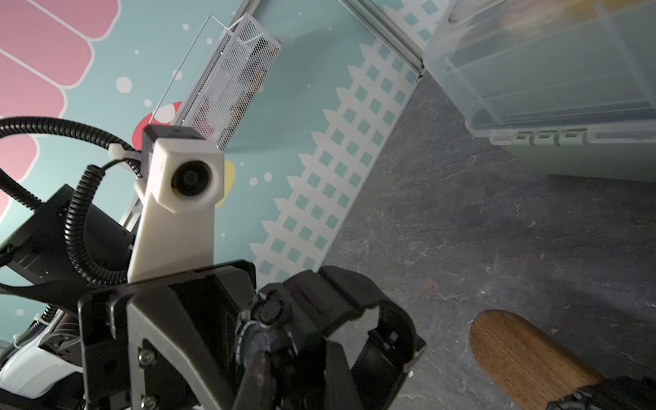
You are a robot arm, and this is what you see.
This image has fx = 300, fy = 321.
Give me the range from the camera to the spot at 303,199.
77.4 cm.
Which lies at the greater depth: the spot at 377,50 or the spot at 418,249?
The spot at 377,50.
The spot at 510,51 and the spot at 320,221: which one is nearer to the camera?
The spot at 510,51.
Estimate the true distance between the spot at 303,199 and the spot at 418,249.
35.0 cm.
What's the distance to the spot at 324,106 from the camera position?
76.4 cm.
